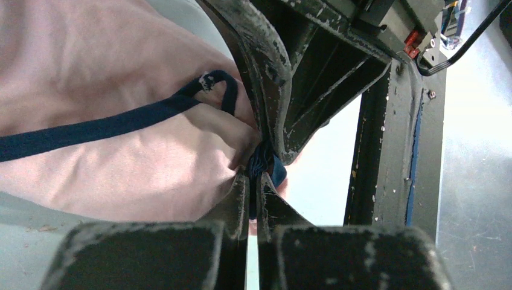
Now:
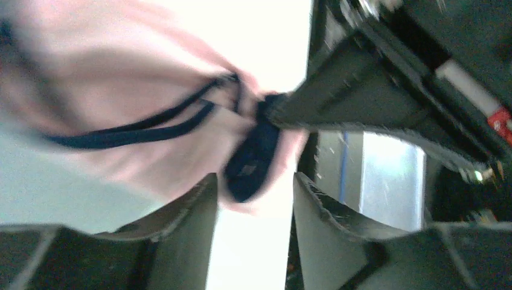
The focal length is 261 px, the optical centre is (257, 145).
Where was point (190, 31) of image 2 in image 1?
hidden
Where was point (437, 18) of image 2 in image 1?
out of view
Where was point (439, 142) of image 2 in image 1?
moved
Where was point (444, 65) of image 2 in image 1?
out of view
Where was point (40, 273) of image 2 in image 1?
on the gripper
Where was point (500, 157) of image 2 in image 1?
moved
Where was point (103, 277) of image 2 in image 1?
on the gripper
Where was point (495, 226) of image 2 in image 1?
on the gripper
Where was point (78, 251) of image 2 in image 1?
on the gripper
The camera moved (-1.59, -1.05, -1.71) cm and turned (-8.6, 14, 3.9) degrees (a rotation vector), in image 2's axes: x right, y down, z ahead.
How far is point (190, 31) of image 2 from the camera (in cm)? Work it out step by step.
Same point in image 1: hidden, so can't triangulate
Depth by eye ≈ 16.1 cm
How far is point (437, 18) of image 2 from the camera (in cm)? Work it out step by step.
Same point in image 1: out of view, so can't triangulate
Depth by eye ≈ 12.4 cm
